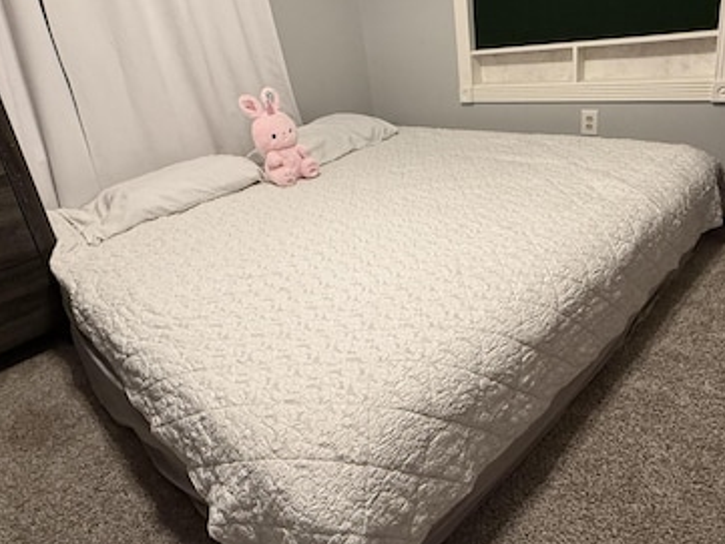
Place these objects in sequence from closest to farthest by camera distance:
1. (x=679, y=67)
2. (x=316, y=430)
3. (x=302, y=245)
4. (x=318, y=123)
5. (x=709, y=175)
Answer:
(x=316, y=430), (x=302, y=245), (x=709, y=175), (x=679, y=67), (x=318, y=123)

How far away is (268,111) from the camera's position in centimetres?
189

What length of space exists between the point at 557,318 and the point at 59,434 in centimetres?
133

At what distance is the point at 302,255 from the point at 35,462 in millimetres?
863

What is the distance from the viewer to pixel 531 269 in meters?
1.02

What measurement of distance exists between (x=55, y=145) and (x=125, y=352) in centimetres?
124

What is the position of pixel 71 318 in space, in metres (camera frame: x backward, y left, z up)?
(-1.50, 0.88, -0.13)

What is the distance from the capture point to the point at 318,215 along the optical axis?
148 centimetres

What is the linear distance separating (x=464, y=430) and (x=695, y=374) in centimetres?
82

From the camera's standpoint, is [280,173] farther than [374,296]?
Yes

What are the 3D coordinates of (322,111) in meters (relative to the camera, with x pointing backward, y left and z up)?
(-2.70, 0.23, 0.94)

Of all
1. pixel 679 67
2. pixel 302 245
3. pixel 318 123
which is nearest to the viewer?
pixel 302 245

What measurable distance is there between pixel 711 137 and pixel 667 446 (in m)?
1.40

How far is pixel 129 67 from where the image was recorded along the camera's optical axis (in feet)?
6.32

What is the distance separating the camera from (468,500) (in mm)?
956

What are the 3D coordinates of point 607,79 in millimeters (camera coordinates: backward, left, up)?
(-2037, -1079, 857)

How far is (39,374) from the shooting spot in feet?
5.40

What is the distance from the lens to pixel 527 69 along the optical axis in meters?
2.28

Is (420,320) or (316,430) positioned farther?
(420,320)

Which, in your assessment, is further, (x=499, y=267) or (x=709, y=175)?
(x=709, y=175)

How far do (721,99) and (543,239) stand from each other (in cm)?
129

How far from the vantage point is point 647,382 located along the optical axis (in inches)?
50.0

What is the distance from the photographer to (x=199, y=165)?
1872 millimetres
